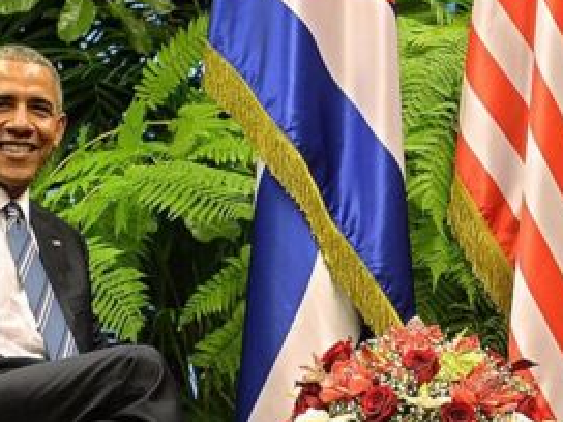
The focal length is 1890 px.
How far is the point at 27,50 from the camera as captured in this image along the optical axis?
168 inches

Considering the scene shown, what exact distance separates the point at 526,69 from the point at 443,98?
377 millimetres

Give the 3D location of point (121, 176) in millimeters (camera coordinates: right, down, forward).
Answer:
(-430, -91, 5096)

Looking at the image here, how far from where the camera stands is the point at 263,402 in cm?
449

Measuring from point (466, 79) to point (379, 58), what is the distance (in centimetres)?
28

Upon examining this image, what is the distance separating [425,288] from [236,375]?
1.82 feet

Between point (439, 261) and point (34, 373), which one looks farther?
point (439, 261)

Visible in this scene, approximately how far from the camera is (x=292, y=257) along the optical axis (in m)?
4.50

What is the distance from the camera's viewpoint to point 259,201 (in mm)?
4552

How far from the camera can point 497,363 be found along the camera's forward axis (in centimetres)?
382

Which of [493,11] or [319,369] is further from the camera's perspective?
[493,11]

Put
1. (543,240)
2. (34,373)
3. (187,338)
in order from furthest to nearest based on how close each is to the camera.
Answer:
(187,338), (543,240), (34,373)

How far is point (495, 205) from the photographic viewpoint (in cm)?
466

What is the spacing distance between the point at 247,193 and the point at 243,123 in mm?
532

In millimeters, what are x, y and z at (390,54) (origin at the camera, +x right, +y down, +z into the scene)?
(264, -380, 4593)

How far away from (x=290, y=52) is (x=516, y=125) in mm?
619

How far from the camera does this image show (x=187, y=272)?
553 centimetres

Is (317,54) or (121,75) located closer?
(317,54)

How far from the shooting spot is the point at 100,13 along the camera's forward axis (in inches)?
237

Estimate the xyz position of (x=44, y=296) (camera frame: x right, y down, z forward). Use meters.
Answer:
(-0.52, 0.19, 4.17)

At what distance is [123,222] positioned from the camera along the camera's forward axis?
4.95 metres

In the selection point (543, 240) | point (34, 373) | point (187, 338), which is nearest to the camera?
point (34, 373)

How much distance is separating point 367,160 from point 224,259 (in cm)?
79
